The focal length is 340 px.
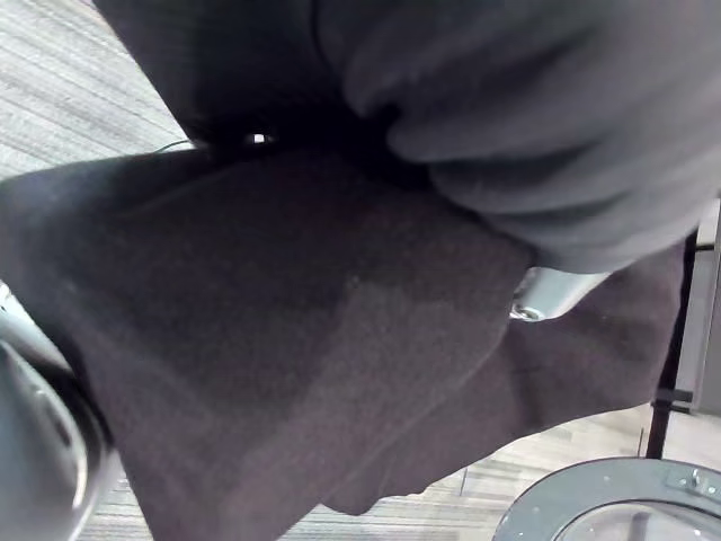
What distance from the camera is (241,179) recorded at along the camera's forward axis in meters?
0.076

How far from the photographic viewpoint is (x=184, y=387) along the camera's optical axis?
68mm

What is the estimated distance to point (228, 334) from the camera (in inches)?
2.74

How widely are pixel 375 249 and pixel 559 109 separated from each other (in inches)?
1.64

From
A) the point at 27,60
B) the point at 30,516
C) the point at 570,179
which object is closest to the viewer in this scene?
the point at 570,179

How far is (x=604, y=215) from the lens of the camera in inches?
2.58

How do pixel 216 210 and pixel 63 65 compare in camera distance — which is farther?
pixel 63 65

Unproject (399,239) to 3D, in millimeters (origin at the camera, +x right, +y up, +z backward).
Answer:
(7, 10, -78)

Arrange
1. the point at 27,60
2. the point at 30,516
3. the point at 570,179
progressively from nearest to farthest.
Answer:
the point at 570,179
the point at 30,516
the point at 27,60

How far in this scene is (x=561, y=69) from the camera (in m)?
0.047

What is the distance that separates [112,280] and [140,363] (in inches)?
0.72

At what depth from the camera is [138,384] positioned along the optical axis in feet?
0.227

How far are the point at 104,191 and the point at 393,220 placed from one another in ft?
0.208

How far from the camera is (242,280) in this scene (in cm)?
7.2

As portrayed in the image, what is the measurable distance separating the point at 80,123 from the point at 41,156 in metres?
0.072

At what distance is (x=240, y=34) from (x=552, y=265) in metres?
0.087

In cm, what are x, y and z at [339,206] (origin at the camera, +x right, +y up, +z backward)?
(-0.7, 1.7, -7.7)

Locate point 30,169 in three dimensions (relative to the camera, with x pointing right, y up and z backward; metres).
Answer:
(-0.480, 0.158, -0.477)

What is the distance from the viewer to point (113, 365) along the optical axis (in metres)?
0.069

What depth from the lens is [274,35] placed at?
64mm

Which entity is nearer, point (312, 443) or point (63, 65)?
point (312, 443)

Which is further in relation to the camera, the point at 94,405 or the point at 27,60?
the point at 27,60

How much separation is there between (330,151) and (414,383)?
5.7 cm
